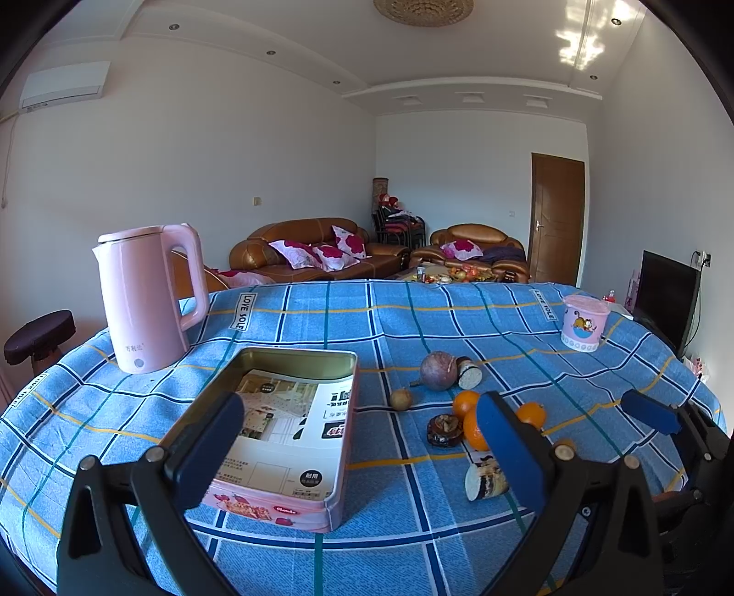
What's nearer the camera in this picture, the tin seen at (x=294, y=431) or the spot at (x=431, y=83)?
the tin seen at (x=294, y=431)
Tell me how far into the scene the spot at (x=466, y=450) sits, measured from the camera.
23.2 centimetres
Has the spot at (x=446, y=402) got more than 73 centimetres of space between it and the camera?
no
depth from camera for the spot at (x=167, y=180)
171.8 centimetres
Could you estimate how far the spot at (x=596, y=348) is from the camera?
38.5 centimetres
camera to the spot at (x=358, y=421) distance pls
27.8 centimetres
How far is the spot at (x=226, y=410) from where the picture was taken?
8.9 centimetres
